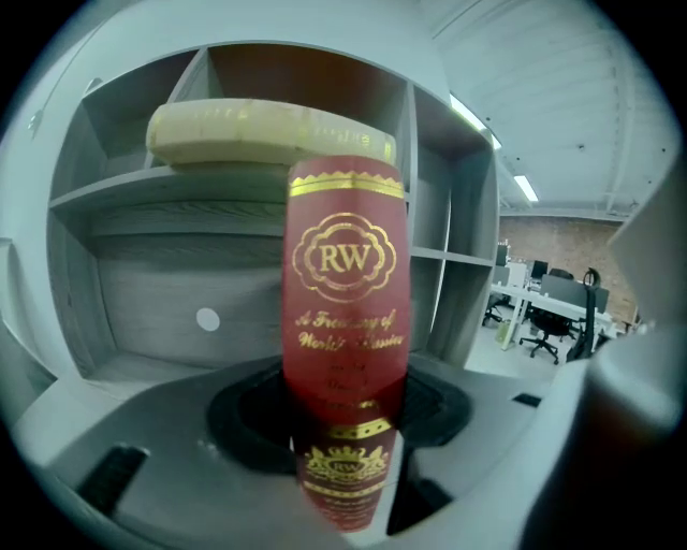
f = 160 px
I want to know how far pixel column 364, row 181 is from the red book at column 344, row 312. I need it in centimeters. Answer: They're about 5.2 centimeters apart.
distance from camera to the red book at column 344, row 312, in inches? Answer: That's 2.3 inches.
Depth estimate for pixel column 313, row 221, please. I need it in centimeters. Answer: The camera is 6.2 centimeters from pixel column 313, row 221.
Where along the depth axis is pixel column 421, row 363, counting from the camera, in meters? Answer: Around 0.069 meters.
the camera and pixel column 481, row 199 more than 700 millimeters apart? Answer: no
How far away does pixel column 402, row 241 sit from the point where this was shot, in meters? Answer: That's 0.066 meters.
